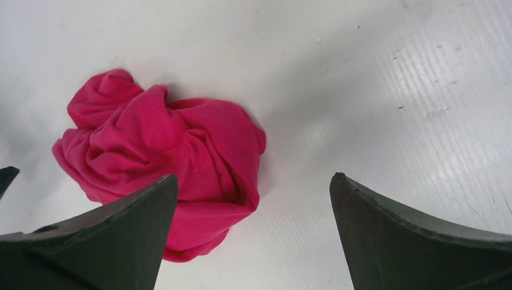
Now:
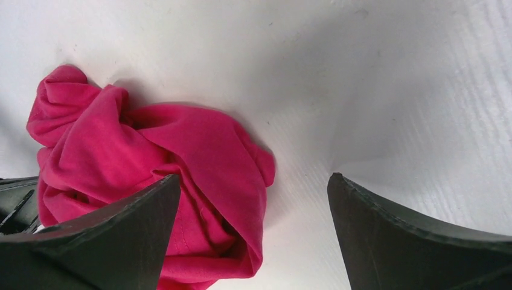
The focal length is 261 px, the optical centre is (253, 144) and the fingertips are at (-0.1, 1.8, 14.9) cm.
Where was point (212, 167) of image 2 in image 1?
[227, 132]
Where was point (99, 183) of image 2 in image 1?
[140, 143]
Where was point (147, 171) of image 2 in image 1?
[177, 139]
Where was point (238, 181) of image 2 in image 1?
[244, 143]
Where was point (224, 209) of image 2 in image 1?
[234, 162]
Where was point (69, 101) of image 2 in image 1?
[114, 94]
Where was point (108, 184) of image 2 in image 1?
[146, 146]
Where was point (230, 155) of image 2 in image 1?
[238, 127]
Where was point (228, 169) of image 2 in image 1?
[237, 134]
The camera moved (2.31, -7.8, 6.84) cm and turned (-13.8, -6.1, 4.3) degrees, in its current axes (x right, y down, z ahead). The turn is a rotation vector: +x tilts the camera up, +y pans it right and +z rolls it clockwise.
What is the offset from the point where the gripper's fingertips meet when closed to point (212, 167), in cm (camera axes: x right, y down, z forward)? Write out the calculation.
In image 1: (227, 132)
Lens distortion: small
Corrected for the turn = (227, 132) rotated by (13.8, 6.1, -4.3) degrees = (251, 68)
Parallax in y = 68 - 167 = -99 px
Pixels from centre = 68 - 144 = -76 px
Depth = (focal length * move down - pixels from centre * move ahead) / parallax = (261 * (-7.8) - (-76) * 6.84) / (-99) = (-2035.8 - (-519.84)) / (-99) = -1515.96 / (-99) = 15.3 cm
Right of the camera = (x - centre x) * depth / focal length = (212 - 253) * 15.3 / 261 = -2.4 cm
Down from the camera = (y - centre y) * depth / focal length = (167 - 144) * 15.3 / 261 = 1.3 cm
Offset = (right, down, depth) - fingertips = (-2.4, 1.3, 15.3) - (-0.1, 1.8, 14.9) = (-2.3, -0.5, 0.4) cm
Between the fingers? maybe
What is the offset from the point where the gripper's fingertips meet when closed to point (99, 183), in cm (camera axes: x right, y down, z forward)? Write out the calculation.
In image 1: (140, 143)
Lens distortion: small
Corrected for the turn = (140, 143) rotated by (13.8, 6.1, -4.3) degrees = (167, 88)
Parallax in y = 88 - 183 = -95 px
Pixels from centre = 88 - 144 = -56 px
Depth = (focal length * move down - pixels from centre * move ahead) / parallax = (261 * (-7.8) - (-56) * 6.84) / (-95) = (-2035.8 - (-383.04)) / (-95) = -1652.76 / (-95) = 17.4 cm
Right of the camera = (x - centre x) * depth / focal length = (99 - 253) * 17.4 / 261 = -10.3 cm
Down from the camera = (y - centre y) * depth / focal length = (183 - 144) * 17.4 / 261 = 2.6 cm
Offset = (right, down, depth) - fingertips = (-10.3, 2.6, 17.4) - (-0.1, 1.8, 14.9) = (-10.2, 0.8, 2.5) cm
Between the fingers? no
